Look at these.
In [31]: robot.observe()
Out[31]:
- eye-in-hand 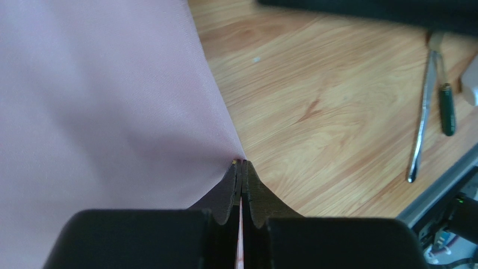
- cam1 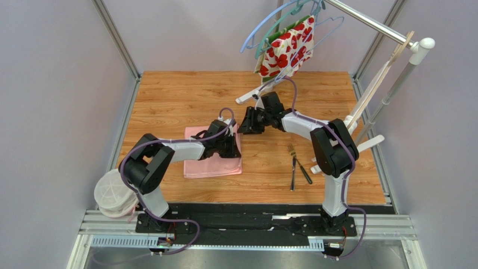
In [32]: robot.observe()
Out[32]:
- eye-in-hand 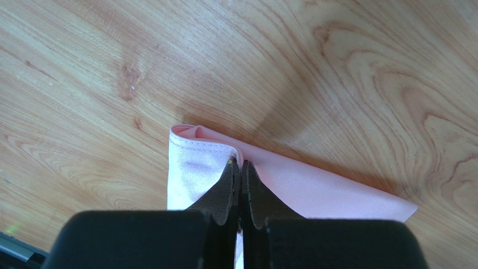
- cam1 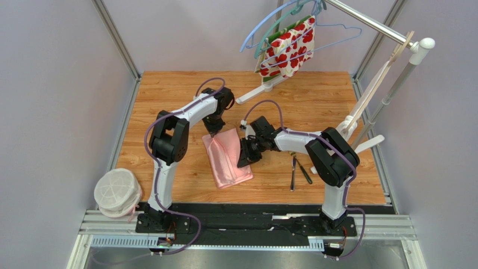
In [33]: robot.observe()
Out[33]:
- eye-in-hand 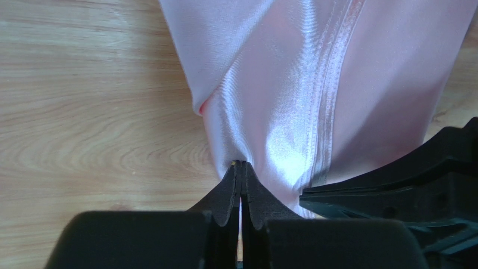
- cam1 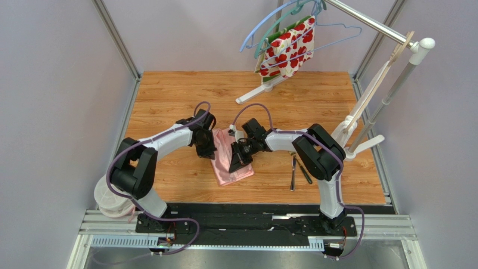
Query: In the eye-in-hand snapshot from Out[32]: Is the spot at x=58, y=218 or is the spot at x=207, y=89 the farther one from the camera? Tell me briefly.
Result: The spot at x=58, y=218 lies farther out.
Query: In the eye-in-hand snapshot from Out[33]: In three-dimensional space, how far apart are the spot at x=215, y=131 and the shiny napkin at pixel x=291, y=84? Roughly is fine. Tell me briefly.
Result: 5 cm
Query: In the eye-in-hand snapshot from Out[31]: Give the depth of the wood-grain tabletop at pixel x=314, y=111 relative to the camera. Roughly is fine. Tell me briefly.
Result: That's 18 cm.
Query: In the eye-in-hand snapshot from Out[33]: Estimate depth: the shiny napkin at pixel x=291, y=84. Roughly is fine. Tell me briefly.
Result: Roughly 14 cm from the viewpoint.
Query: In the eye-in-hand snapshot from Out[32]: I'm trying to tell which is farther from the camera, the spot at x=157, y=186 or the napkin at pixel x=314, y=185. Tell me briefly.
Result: I'd go with the spot at x=157, y=186.
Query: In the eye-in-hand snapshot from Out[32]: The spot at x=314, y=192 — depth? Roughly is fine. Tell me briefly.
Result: 17 cm, roughly.
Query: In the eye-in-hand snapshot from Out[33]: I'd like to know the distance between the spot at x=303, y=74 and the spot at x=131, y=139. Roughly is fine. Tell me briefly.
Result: About 11 cm apart.
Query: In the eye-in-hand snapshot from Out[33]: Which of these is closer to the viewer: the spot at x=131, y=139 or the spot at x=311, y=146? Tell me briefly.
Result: That would be the spot at x=131, y=139.
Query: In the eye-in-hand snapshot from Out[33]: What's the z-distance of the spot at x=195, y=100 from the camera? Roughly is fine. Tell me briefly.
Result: It's roughly 14 cm from the lens.
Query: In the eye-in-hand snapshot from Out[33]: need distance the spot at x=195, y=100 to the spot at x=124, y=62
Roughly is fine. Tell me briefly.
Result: ~4 cm
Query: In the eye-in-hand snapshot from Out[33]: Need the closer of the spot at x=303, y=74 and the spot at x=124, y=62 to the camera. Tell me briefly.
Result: I'd say the spot at x=124, y=62.
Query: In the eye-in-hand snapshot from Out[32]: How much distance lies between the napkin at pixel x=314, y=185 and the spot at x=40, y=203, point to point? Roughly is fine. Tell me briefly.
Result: It comes to 26 cm.
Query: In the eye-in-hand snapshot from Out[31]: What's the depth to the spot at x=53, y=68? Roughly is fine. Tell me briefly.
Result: That's 10 cm.
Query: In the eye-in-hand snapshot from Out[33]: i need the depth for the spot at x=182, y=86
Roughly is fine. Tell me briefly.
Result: Somewhere near 13 cm.
